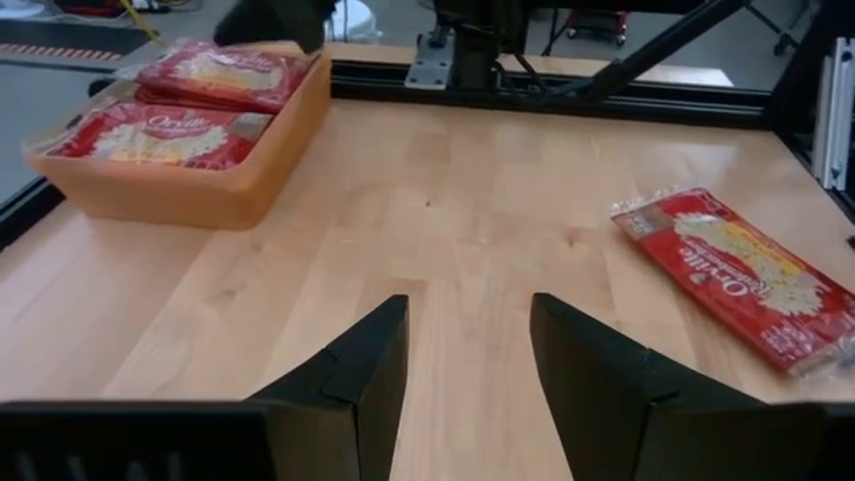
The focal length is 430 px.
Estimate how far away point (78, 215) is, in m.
0.382
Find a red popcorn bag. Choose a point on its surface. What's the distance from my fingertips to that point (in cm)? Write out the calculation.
Where the fingertips would meet: pixel (471, 320), depth ≈ 11.0 cm
Red popcorn bag: pixel (128, 132), depth ≈ 35.7 cm
Forward = object depth - fingertip depth = 35.7 - 11.0 = 24.7 cm
Right of the fingertips ≈ -26.2 cm
Down from the fingertips ≈ -11.2 cm
Total distance = √(forward² + right² + down²) = √(24.7² + (-26.2)² + (-11.2)²) = 37.7 cm
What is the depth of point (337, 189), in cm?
41.4
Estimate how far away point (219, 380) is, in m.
0.275
